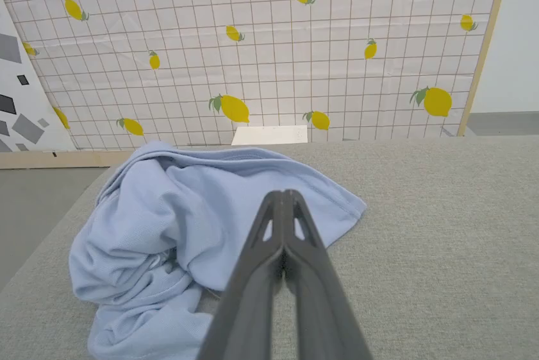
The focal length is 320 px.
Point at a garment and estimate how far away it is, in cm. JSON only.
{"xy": [159, 241], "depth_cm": 22.2}
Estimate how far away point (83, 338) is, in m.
0.23
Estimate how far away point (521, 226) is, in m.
0.27
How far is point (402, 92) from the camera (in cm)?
83.8
